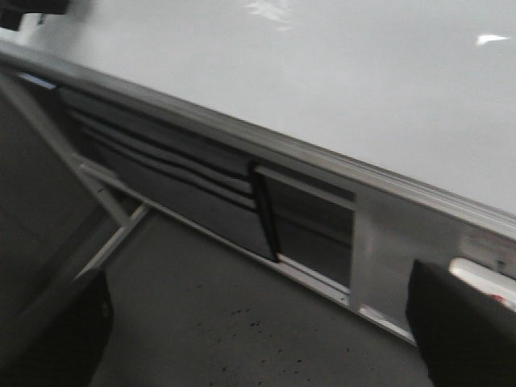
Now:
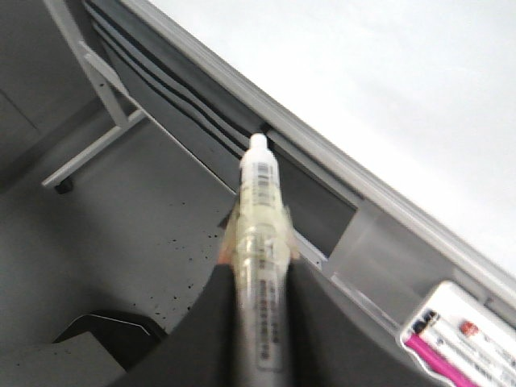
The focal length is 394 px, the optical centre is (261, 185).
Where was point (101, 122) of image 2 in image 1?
[107, 227]
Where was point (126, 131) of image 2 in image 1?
[132, 230]
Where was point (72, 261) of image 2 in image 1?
[100, 374]
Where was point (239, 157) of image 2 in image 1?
[237, 205]
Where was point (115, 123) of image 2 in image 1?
[119, 225]
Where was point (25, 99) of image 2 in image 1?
[32, 220]
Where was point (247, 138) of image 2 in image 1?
[242, 180]
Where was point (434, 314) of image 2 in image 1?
hidden
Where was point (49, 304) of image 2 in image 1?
out of view
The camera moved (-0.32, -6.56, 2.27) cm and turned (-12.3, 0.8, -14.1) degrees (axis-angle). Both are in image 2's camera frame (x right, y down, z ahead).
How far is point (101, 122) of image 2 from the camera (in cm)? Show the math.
In image 1: (107, 227)
Lens distortion: small
Without the rotation = (107, 227) rotated by (12.3, -0.8, 14.1) degrees = (104, 103)
Parallax in y = 103 − 122 = -19 px
Pixels from centre = 103 − 185 = -82 px
Depth = (focal length × move down − pixels from centre × move ahead) ÷ parallax = (394 × (-6.56) − (-82) × 2.27) ÷ (-19) = (-2584.64 − (-186.14)) ÷ (-19) = -2398.5 ÷ (-19) = 126.2 cm
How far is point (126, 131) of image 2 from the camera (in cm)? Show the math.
In image 1: (132, 230)
Lens distortion: small
Without the rotation = (132, 230) rotated by (12.3, -0.8, 14.1) degrees = (128, 112)
Parallax in y = 112 − 131 = -19 px
Pixels from centre = 112 − 185 = -73 px
Depth = (focal length × move down − pixels from centre × move ahead) ÷ parallax = (394 × (-6.56) − (-73) × 2.27) ÷ (-19) = (-2584.64 − (-165.71)) ÷ (-19) = -2418.93 ÷ (-19) = 127.3 cm
